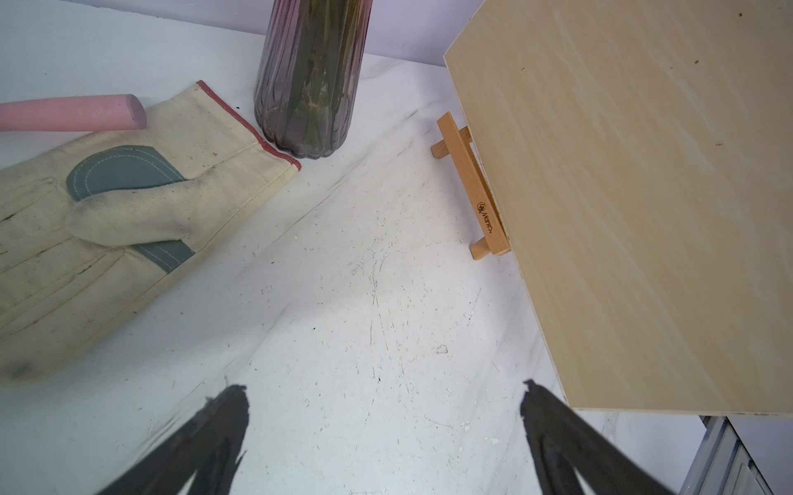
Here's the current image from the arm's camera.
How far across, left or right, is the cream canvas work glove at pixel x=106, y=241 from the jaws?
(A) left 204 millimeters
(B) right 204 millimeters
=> (A)
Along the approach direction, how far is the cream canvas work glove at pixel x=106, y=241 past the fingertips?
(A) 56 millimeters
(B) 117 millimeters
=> (B)
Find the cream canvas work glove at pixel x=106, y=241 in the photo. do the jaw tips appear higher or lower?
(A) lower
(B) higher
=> (A)
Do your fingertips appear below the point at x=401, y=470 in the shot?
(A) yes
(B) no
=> (B)
